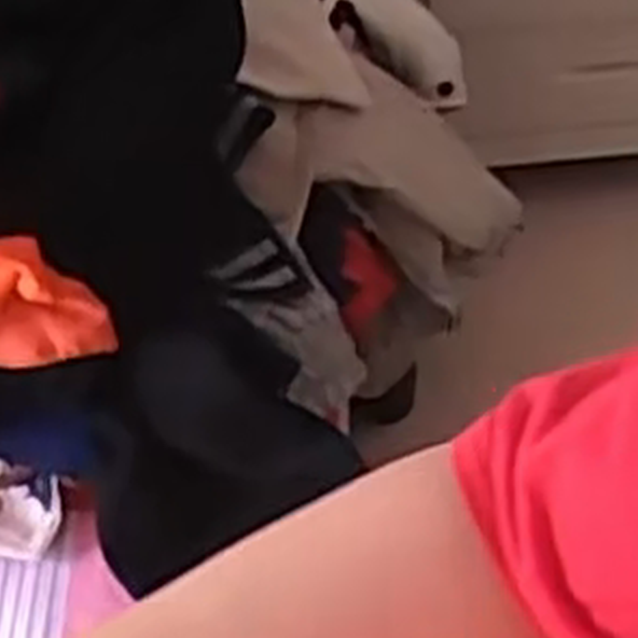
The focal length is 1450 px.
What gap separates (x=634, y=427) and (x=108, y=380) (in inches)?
20.41

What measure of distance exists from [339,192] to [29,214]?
0.803 ft

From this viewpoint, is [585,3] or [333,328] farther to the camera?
[585,3]

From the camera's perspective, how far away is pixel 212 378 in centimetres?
82.5

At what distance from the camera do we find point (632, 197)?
5.593 feet

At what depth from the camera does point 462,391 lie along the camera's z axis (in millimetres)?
1776

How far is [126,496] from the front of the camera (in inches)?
32.25

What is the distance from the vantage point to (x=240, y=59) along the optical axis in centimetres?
94.8

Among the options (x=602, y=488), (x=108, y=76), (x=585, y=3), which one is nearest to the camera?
(x=602, y=488)

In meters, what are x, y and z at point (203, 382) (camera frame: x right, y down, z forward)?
(-0.064, 0.036, 0.823)

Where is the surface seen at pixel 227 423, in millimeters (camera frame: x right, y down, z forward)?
(-51, 59, 831)

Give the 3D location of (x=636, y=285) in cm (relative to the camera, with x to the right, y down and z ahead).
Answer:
(39.3, -4.2, 177.0)

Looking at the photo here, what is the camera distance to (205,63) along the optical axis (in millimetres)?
928

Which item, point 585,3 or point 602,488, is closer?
point 602,488

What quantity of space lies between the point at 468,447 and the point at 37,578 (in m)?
0.463

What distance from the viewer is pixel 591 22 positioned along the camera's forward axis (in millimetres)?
1487

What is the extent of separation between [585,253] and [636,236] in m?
0.070

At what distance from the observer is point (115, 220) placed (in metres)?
0.873

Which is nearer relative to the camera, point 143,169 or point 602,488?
point 602,488

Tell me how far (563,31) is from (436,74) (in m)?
0.291

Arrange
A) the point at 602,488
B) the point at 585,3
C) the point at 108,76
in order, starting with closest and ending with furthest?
1. the point at 602,488
2. the point at 108,76
3. the point at 585,3

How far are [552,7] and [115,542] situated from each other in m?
0.830

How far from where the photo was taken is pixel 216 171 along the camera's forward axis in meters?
0.928
